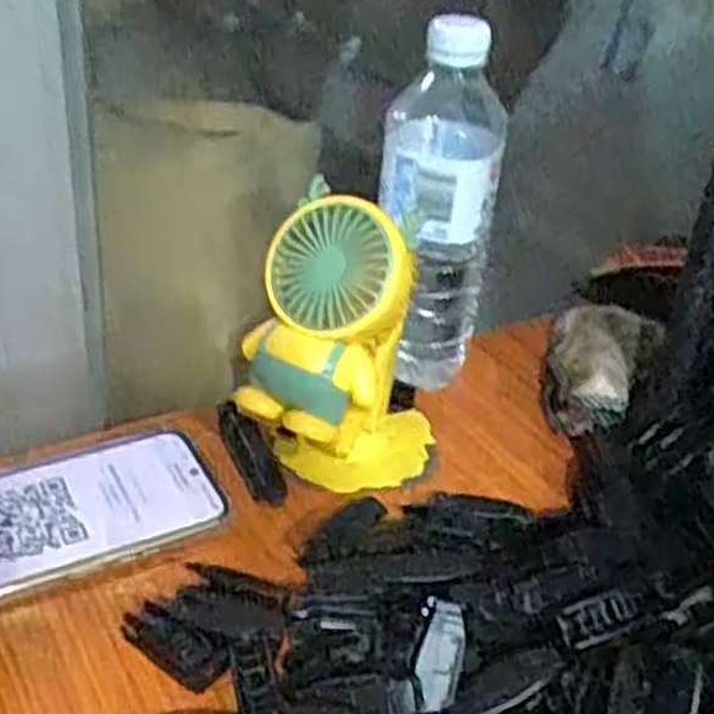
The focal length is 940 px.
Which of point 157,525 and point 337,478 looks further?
point 337,478

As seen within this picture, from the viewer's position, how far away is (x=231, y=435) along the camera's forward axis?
0.51 metres

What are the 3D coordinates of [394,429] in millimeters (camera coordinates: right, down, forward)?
(21, 40, 529)

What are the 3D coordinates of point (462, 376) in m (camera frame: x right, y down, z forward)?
(0.067, 0.012, 0.597)

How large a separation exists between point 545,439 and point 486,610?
180mm

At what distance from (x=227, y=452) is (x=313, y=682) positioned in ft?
0.54

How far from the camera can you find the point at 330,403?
42.9 centimetres

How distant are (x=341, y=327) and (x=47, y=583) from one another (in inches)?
6.76

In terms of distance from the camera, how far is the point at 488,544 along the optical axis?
43.5 centimetres

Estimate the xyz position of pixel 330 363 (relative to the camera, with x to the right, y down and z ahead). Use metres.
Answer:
(-0.012, 0.003, 0.417)

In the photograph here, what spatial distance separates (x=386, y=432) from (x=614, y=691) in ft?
0.67

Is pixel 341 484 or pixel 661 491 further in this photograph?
pixel 341 484

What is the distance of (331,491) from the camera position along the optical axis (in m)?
0.49

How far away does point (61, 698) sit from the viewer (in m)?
0.37

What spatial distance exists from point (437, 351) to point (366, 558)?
0.18 metres

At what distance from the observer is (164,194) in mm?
754

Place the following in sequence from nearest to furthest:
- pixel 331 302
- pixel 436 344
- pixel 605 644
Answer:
1. pixel 605 644
2. pixel 331 302
3. pixel 436 344

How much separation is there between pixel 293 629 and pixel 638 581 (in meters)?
0.14

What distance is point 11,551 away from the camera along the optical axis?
42.1cm

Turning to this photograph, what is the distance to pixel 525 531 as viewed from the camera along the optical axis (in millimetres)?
449

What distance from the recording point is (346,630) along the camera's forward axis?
38.3 cm

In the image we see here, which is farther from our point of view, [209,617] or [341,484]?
[341,484]

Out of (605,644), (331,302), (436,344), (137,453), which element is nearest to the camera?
(605,644)
